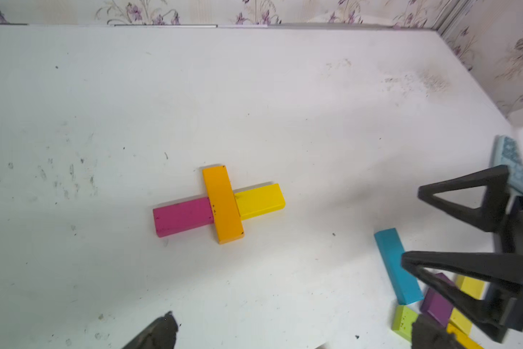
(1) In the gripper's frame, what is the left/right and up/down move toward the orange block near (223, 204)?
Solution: 0.084m left, then 0.058m down.
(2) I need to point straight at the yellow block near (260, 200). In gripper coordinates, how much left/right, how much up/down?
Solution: 0.041m left, then 0.062m down.
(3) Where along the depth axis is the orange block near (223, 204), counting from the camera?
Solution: Roughly 0.292m.
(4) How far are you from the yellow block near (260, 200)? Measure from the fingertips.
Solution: Roughly 0.220m.
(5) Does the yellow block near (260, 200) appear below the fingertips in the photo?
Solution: No.
